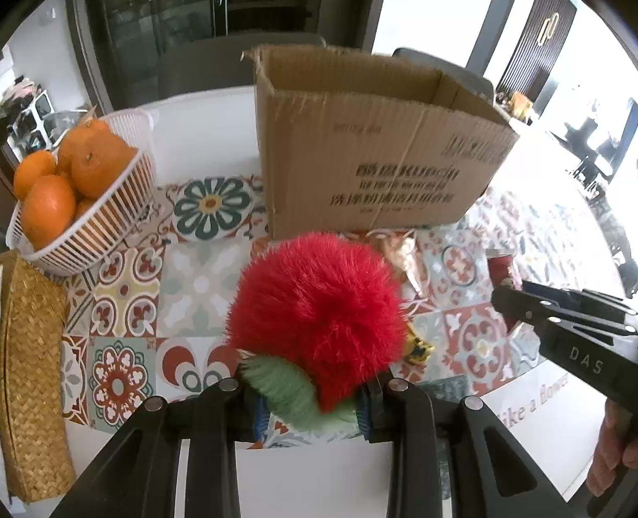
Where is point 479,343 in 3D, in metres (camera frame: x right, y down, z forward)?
(0.174, 0.088, 0.226)

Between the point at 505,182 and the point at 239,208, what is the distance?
472 millimetres

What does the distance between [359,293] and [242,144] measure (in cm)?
32.7

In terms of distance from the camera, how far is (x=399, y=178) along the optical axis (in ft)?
0.661

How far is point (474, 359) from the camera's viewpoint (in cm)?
21.7

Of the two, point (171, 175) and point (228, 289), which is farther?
point (171, 175)

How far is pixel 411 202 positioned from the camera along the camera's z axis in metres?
0.236

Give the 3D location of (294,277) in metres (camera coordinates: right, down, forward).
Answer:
(-0.008, 0.006, 0.079)

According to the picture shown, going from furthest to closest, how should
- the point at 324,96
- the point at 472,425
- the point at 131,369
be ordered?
the point at 131,369
the point at 324,96
the point at 472,425

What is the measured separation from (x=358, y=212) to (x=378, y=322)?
16.7cm

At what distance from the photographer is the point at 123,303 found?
0.202 metres

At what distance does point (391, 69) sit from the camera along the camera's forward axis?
0.231m

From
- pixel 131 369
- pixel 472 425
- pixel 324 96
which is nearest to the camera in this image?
pixel 472 425

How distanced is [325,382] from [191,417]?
0.046 metres

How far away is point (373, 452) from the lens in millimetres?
168

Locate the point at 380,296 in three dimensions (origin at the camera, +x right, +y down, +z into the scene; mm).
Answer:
(21, 13, 85)

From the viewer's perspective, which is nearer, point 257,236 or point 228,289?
point 228,289

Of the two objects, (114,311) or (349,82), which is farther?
(349,82)

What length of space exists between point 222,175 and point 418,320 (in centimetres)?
28.1

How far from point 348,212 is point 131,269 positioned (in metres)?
0.233

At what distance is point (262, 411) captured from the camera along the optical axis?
0.229 ft

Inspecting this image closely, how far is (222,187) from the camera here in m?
0.284

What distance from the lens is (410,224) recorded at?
0.274 m
